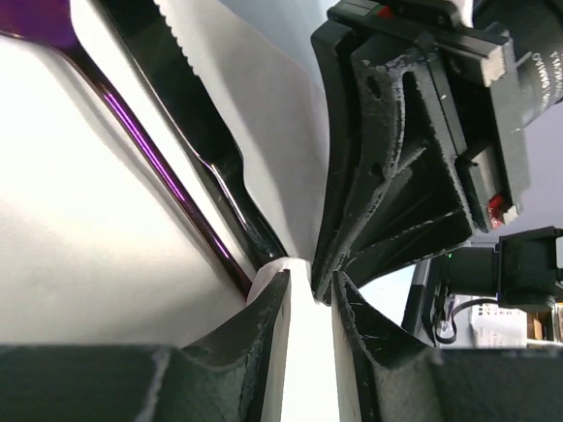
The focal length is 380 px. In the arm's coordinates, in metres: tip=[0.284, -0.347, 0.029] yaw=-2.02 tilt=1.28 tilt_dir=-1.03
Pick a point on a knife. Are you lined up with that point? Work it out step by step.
Knife: at (218, 179)
Going straight down, the gripper lands at: (265, 278)
Gap right in the image ≈ -0.033 m
Gap up in the image ≈ 0.036 m
Image right, in the arm's axes = (cos(yaw), sin(yaw)) = (cos(-2.02), sin(-2.02)) = (-0.434, -0.901)
Image up, in the arm's axes = (-sin(yaw), cos(yaw)) = (0.901, -0.434)
Move = gap right × image right + gap up × image up = -0.033 × (-0.434, -0.901) + 0.036 × (0.901, -0.434) = (0.047, 0.014) m
Target = tip + move = (0.284, -0.347) + (0.047, 0.014) = (0.331, -0.333) m
Distance to move = √(0.047² + 0.014²) = 0.049 m
Lined up (within 0.02 m)? 0.049 ≥ 0.02, so no
